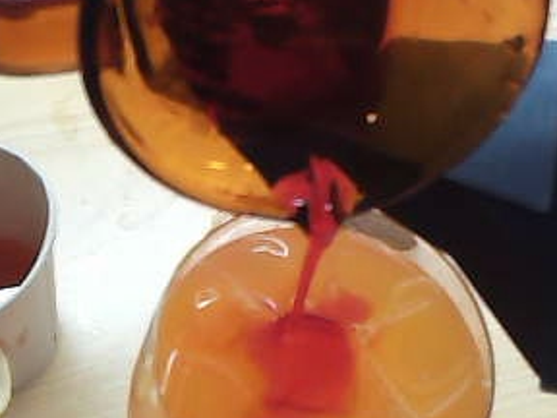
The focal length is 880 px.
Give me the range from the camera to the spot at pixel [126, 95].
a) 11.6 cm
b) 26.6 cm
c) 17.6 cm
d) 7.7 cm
a) 11.6 cm
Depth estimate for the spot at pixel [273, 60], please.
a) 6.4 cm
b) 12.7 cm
b) 12.7 cm
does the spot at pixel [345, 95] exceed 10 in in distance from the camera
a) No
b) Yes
a) No
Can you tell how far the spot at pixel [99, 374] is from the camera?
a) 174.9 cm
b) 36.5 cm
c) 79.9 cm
b) 36.5 cm
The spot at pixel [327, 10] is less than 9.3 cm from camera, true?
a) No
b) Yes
a) No
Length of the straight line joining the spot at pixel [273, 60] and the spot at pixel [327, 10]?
1.1 cm
